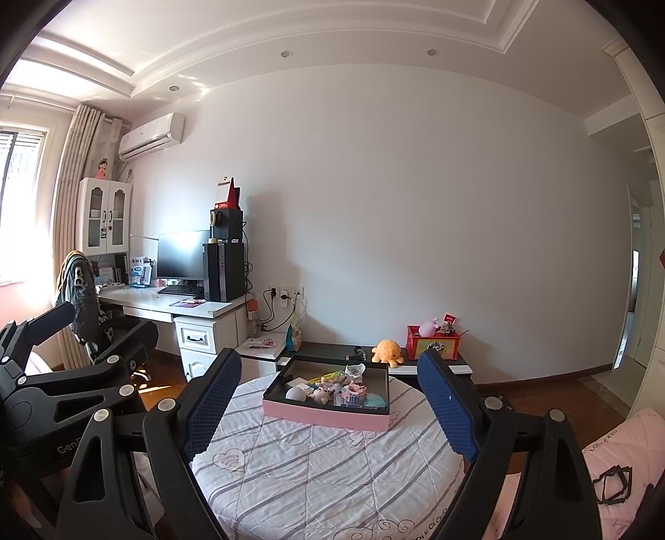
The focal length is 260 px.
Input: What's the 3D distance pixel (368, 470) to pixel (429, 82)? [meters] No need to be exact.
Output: 2.3 metres
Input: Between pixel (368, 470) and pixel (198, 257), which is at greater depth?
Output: Pixel (198, 257)
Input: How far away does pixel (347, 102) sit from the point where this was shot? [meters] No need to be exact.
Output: 1.6 metres
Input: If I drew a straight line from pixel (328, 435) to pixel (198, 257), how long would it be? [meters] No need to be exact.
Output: 1.6 metres
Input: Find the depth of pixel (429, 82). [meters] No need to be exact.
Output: 1.4 metres
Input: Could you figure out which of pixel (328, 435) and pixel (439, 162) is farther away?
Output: Pixel (439, 162)
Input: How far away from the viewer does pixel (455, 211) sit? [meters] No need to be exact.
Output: 1.6 metres
